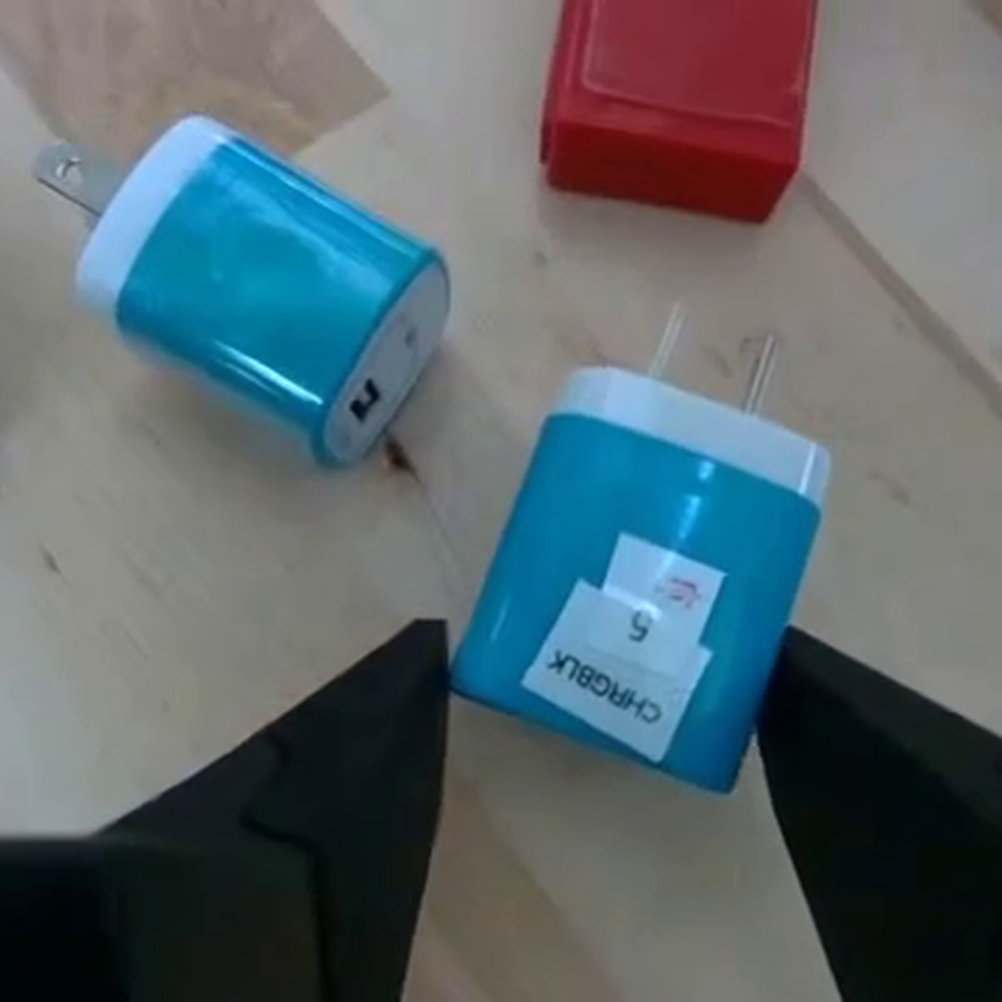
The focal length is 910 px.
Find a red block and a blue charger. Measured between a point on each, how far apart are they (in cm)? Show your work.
Red block: pixel (680, 101), depth ≈ 11.9 cm
Blue charger: pixel (599, 694), depth ≈ 8.3 cm
Gap across the image ≈ 7.2 cm
Depth gap = 11.9 - 8.3 = 3.6 cm
Straight-line distance = √(gap across the image² + depth gap²) = √(7.2² + 3.6²) = 8.0 cm
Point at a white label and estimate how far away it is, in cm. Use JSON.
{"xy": [641, 613], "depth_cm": 8.3}
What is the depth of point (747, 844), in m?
0.111
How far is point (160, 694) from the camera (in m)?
0.114
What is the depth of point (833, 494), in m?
0.123
